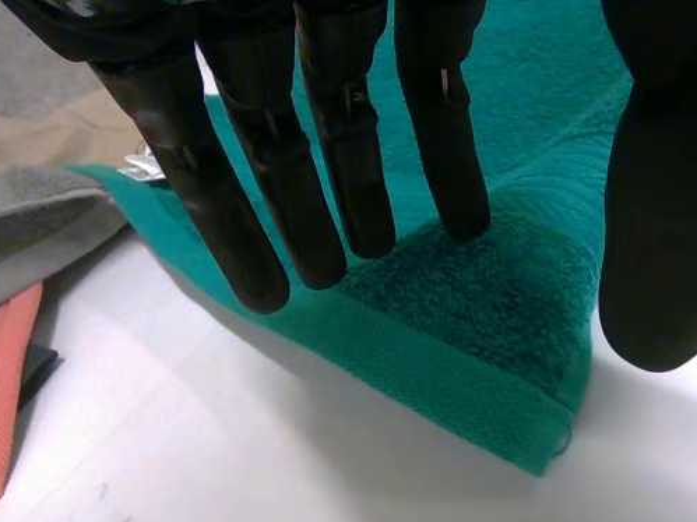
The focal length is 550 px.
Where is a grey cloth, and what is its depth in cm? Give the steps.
Position in the image: (48, 217)
Edge pixels: (2, 173), (57, 271)
Apparent size = sqrt((57 - 2)**2 + (271 - 173)**2) = 112 px
Physical size ~ 6.5 cm
Depth = focal length * physical size / apparent size = 550 * 6.5 / 112 = 31.9 cm
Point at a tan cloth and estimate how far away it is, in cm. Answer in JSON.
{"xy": [88, 131], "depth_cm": 44.8}
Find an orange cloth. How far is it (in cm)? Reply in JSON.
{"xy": [7, 324], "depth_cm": 27.2}
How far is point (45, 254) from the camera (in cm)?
30.3
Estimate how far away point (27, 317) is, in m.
0.278
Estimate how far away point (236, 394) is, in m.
0.218
